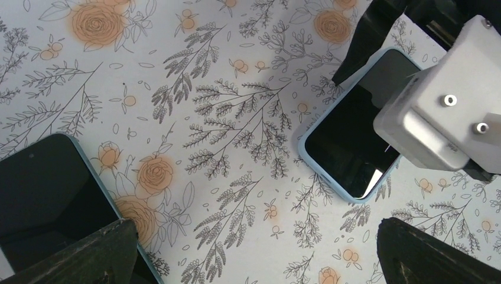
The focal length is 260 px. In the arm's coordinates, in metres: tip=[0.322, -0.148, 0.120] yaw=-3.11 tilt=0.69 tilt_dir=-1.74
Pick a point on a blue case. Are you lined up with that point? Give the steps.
Blue case: pixel (48, 195)
Spot straight below the gripper: (235, 218)
Offset right in the picture ≈ -0.132 m
Offset up in the picture ≈ 0.018 m
Picture right, in the arm's axes = (cos(yaw), sin(yaw)) = (cos(-3.11), sin(-3.11)) = (-1.000, -0.032)
Picture up, in the arm's axes = (-sin(yaw), cos(yaw)) = (0.032, -1.000)
Move = offset right × picture right + offset up × picture up = -0.132 × (-1.000, -0.032) + 0.018 × (0.032, -1.000) = (0.133, -0.014) m
Goal = tip + move = (0.322, -0.148) + (0.133, -0.014) = (0.455, -0.162) m
Length of the move = √(0.133² + (-0.014)²) = 0.134 m
Lined up (within 0.02 m)? 0.134 ≥ 0.02, so no
